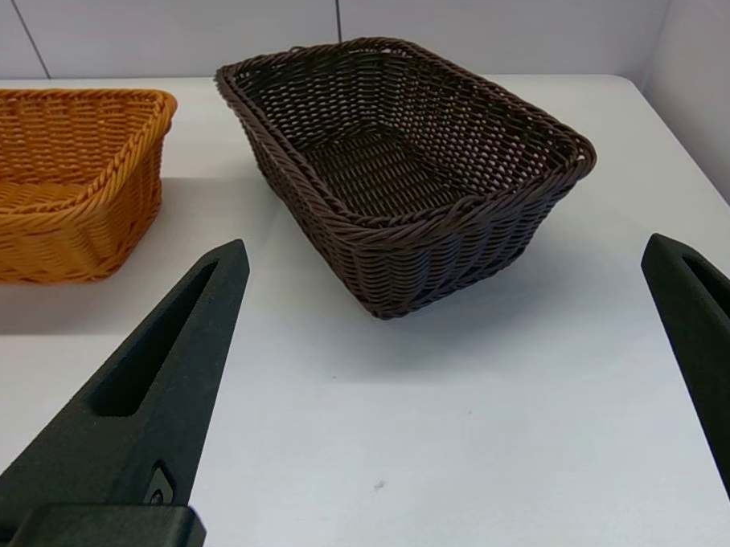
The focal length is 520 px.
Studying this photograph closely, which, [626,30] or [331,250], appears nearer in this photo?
[331,250]

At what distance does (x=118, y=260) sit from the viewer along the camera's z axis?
1.370 feet

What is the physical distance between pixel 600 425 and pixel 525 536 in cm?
8.2

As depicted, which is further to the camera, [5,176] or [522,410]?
[5,176]

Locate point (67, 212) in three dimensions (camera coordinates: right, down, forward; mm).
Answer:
(-192, -40, 346)

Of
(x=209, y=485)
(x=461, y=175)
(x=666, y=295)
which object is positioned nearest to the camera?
(x=666, y=295)

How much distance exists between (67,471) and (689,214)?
0.49 meters

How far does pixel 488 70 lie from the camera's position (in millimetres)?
691

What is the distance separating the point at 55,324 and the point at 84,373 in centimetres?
5.9

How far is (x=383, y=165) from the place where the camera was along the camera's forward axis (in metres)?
0.50

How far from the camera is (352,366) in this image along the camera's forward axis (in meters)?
0.34

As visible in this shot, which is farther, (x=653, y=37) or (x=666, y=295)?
(x=653, y=37)

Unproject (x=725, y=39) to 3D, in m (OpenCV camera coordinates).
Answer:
(0.362, -0.235, 0.496)

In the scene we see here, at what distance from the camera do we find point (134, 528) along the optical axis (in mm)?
62

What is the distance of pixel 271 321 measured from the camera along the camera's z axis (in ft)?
1.21

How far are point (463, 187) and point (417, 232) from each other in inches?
7.36

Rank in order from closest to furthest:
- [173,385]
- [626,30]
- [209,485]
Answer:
[173,385] → [209,485] → [626,30]

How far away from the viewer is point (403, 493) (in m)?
0.27

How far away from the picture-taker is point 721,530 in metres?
0.24

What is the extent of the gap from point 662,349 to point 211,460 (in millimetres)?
287

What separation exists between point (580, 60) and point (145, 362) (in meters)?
0.72

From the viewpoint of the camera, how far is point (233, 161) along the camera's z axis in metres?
0.55

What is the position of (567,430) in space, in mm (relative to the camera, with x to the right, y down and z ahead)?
(116, 90, 289)
